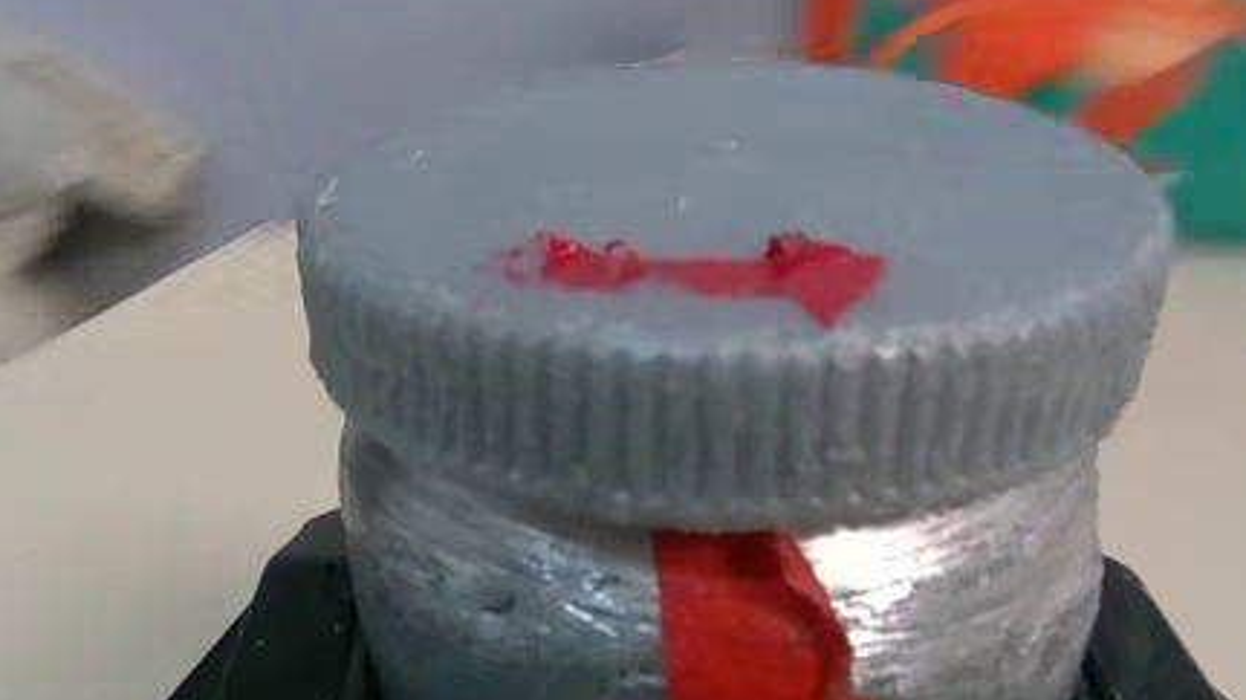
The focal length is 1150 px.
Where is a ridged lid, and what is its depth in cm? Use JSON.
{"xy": [596, 420], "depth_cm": 5.3}
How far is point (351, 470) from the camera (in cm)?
6.6
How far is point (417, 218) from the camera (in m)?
0.06
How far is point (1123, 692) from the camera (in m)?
0.07
